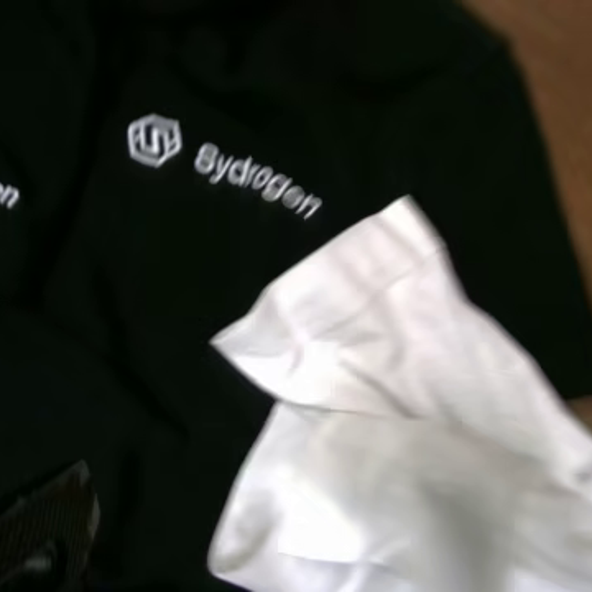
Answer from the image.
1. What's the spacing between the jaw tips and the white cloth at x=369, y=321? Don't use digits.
eleven centimetres
